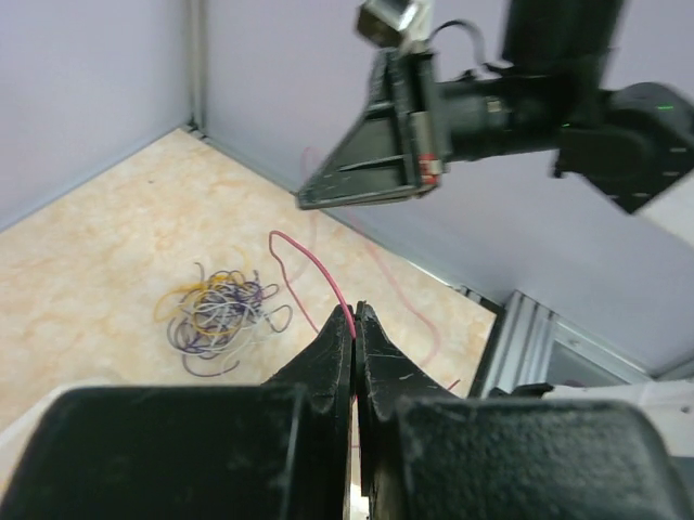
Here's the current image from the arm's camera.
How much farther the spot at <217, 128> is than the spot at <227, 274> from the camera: 22.9 cm.
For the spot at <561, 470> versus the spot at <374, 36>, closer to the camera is the spot at <561, 470>.
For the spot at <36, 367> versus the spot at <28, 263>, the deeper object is the spot at <28, 263>.
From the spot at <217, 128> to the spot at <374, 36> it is 64.6 cm.
